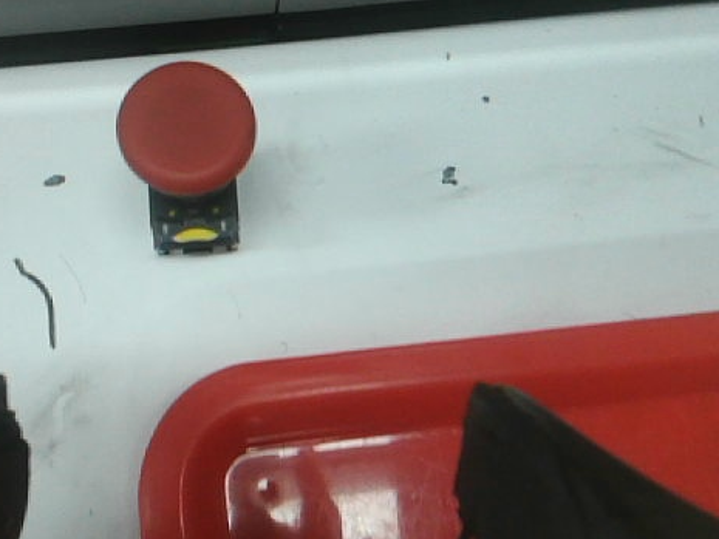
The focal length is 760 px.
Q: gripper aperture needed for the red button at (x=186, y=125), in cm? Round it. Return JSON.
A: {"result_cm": 4}
